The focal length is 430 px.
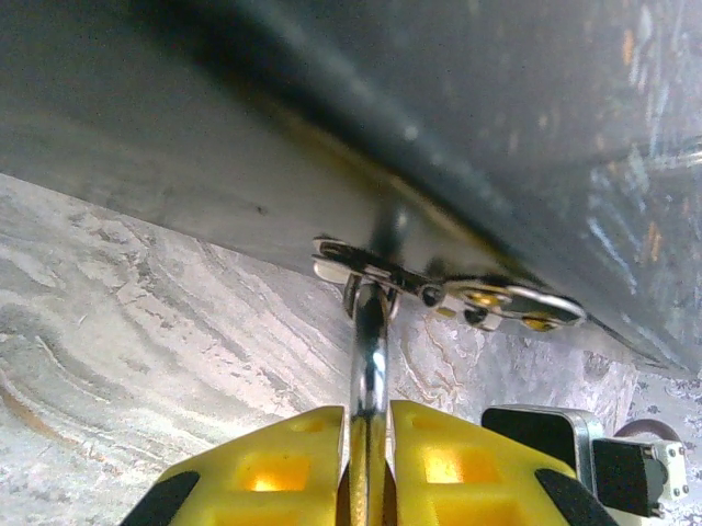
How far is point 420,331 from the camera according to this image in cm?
19.4

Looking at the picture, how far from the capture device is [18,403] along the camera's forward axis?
0.095m

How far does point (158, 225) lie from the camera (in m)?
0.108

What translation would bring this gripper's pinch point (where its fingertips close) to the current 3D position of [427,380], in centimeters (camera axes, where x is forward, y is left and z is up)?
(11.0, -3.5, -2.1)

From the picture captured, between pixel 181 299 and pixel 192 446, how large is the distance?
46 millimetres

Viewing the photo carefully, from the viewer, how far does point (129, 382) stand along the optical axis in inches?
4.40

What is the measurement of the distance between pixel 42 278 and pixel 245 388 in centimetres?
6.7

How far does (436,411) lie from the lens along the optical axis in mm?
83

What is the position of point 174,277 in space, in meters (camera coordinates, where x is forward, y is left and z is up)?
(0.116, 0.047, -0.004)

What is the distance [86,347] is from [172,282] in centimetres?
2.6

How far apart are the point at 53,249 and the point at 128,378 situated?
38 mm

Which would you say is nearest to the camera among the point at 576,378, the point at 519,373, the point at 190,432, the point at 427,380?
the point at 190,432

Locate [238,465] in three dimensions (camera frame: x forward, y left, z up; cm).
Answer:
(6.5, 1.7, -3.1)

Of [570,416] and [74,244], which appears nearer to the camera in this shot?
[74,244]

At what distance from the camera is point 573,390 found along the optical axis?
34.7 centimetres

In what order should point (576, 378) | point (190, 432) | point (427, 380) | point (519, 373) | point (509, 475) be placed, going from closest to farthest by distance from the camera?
point (509, 475) < point (190, 432) < point (427, 380) < point (519, 373) < point (576, 378)

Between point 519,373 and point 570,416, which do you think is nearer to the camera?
point 570,416

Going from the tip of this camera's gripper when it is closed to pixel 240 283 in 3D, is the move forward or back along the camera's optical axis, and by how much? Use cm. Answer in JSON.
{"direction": "forward", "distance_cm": 3.7}

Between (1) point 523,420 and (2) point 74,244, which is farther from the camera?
(1) point 523,420

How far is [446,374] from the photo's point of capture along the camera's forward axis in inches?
8.45

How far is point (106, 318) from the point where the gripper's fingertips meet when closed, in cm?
6.6

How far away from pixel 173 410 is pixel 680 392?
2.108 ft

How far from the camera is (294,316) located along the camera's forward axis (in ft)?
0.486

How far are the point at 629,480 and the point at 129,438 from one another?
0.162 meters

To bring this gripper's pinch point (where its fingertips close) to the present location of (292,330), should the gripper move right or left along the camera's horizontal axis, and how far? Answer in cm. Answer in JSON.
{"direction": "left", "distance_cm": 2.1}

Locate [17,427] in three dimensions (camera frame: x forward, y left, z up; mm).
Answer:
(96, 74, -37)

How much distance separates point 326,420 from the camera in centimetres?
8.0
